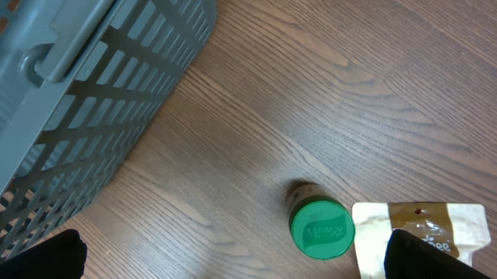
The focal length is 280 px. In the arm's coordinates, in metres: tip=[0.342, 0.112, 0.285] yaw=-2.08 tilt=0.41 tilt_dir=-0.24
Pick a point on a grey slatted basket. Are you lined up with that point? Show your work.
Grey slatted basket: pixel (58, 87)
Where the gripper would land: (245, 158)
Gap right in the image ≈ -0.087 m
Gap up in the image ≈ 0.060 m
Image right, in the arm's axes = (cos(yaw), sin(yaw)) = (cos(-2.08), sin(-2.08)) = (-0.487, -0.873)
Image up, in the arm's axes = (-sin(yaw), cos(yaw)) = (0.873, -0.487)
Move = gap right × image right + gap up × image up = -0.087 × (-0.487, -0.873) + 0.060 × (0.873, -0.487) = (0.095, 0.047) m
Goal = tip + move = (0.342, 0.112) + (0.095, 0.047) = (0.437, 0.159) m
Length of the move = √(0.095² + 0.047²) = 0.106 m
Lined up (within 0.02 m)? 0.106 ≥ 0.02, so no
